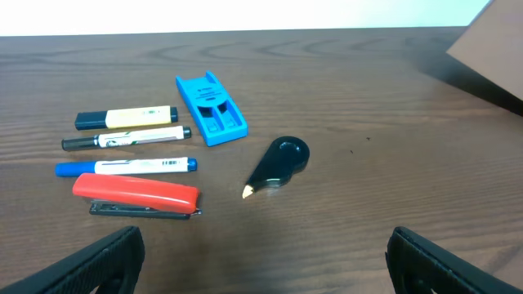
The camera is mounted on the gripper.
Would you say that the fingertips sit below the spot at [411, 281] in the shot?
No
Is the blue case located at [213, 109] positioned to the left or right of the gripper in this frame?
Left
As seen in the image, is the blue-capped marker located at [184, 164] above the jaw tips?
Yes
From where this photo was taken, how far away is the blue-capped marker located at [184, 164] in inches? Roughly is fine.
11in
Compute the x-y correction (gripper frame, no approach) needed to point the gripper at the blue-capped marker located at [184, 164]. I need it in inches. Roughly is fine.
Left 3in; down 3in
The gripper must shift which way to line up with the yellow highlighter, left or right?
Left
